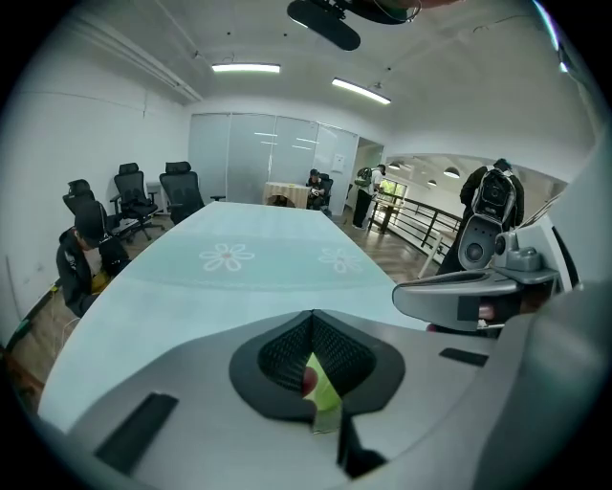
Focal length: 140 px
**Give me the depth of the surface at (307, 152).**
Roughly 10.3 ft from the viewpoint.

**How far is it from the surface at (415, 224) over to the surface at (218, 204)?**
I'd say 12.5 ft.

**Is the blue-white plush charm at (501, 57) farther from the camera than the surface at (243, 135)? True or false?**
The camera can't see the blue-white plush charm from here.

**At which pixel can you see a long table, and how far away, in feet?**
(238, 278), 1.1 ft

